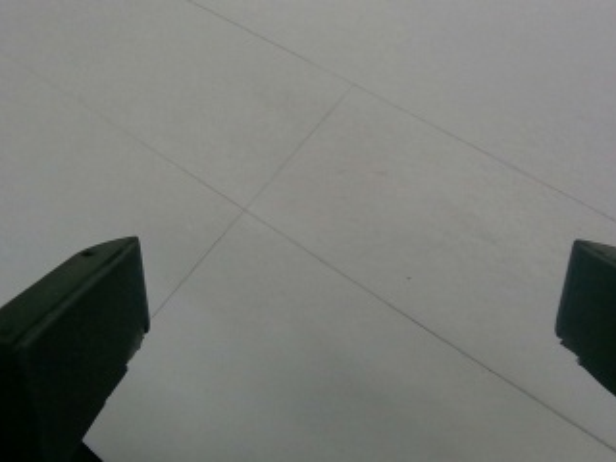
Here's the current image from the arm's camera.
(1) The surface at (20, 247) from the surface at (364, 274), distance in mm?
Solution: My estimate is 154 millimeters.
(2) What's the camera's distance to the surface at (520, 233) in mm?
Solution: Close to 188 millimeters.
(3) is the surface at (387, 428) more distant from the lens than the surface at (364, 274)
Solution: no
(4) How far is the surface at (414, 233) from me, looking through this camera in mm?
Solution: Close to 189 millimeters.
